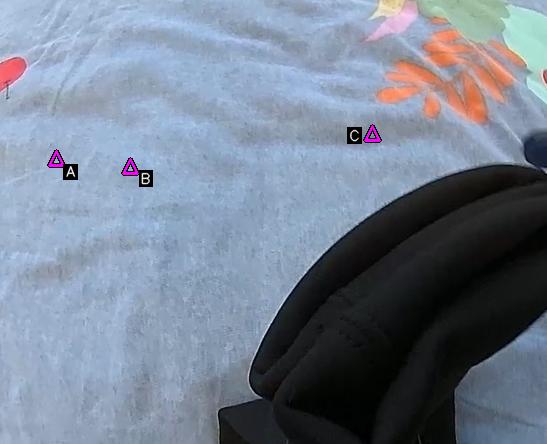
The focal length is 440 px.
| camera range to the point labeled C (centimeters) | 28.5 |
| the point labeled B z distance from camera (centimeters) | 28.1 |
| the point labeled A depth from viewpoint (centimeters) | 29.0 |
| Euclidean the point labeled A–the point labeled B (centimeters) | 6.4 |
